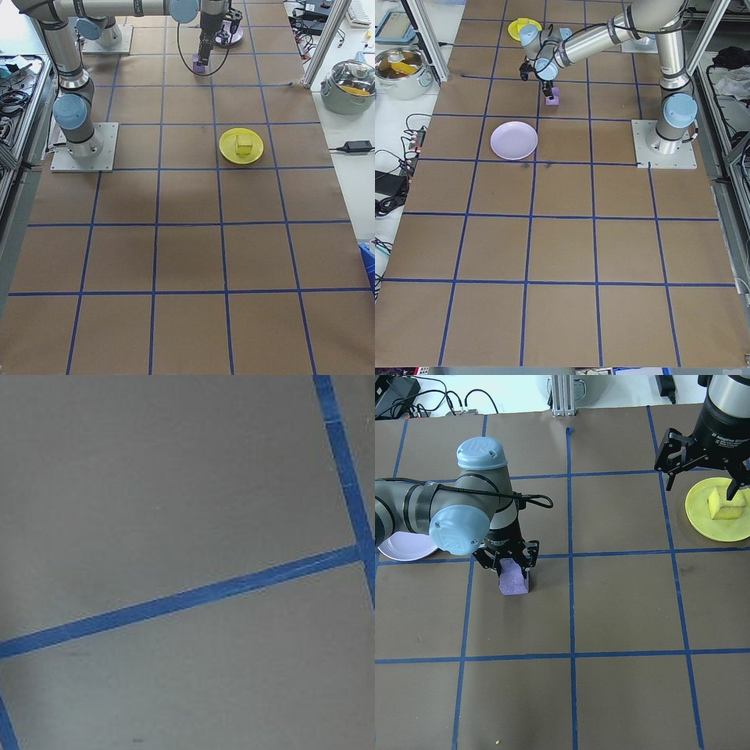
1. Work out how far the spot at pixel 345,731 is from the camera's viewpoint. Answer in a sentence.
Looking through the camera, the spot at pixel 345,731 is about 442 mm away.
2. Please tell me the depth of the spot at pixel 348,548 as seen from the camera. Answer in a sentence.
The spot at pixel 348,548 lies at roughly 434 mm from the camera.
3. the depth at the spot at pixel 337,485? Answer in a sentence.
From the viewpoint of this photo, the spot at pixel 337,485 is 432 mm away.
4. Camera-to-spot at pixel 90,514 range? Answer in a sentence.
From the lens, the spot at pixel 90,514 is about 457 mm away.
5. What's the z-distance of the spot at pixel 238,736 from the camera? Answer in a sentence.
The camera depth at the spot at pixel 238,736 is 452 mm.
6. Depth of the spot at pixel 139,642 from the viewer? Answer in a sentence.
The spot at pixel 139,642 appears at a camera distance of 458 mm.
